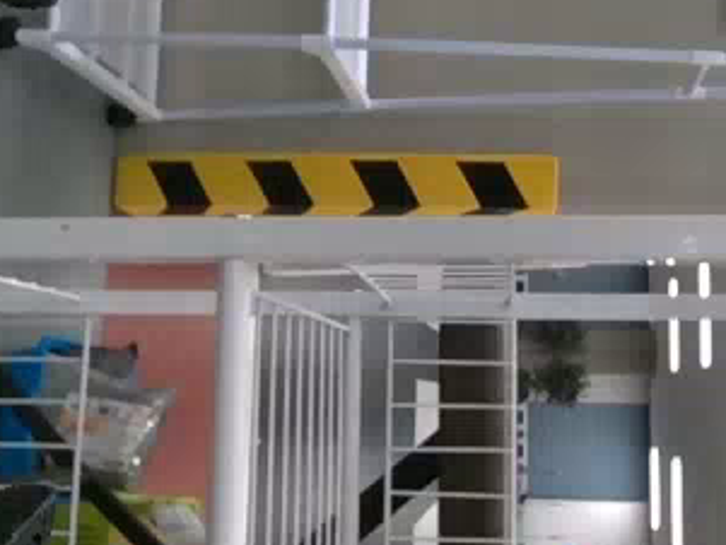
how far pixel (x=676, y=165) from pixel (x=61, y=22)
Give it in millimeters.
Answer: 1038 millimeters or so.
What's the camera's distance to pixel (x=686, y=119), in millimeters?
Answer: Looks like 1627 millimeters.
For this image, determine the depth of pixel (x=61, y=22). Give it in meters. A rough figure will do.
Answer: 1.47 meters.
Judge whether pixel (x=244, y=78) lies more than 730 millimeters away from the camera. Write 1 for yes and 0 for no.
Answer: 1
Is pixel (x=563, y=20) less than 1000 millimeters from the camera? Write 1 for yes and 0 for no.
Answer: 0
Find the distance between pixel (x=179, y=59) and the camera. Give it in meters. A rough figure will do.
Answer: 1.81 meters from the camera.
